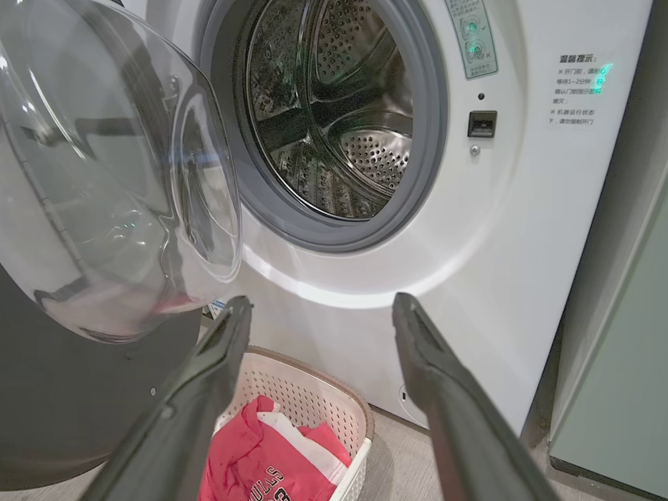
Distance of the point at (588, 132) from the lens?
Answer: 262 mm.
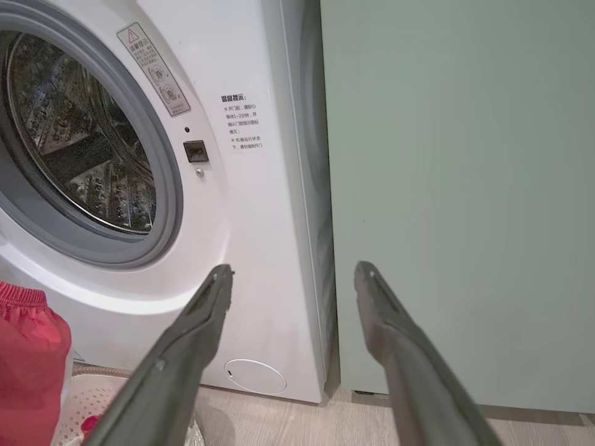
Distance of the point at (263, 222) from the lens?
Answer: 325 mm.
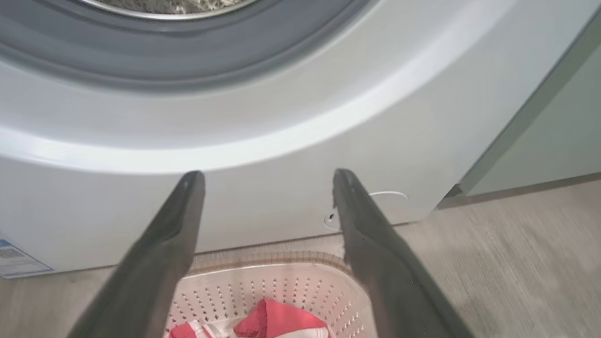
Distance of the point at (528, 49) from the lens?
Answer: 255 mm.
